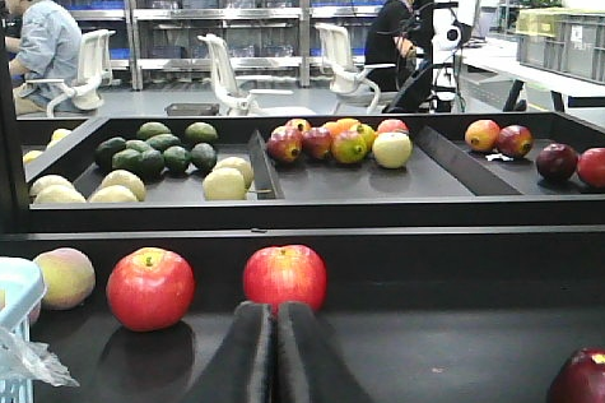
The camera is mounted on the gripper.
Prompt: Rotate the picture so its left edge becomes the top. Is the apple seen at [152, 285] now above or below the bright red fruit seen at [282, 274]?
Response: above

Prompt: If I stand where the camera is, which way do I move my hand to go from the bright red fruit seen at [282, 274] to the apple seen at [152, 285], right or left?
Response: left

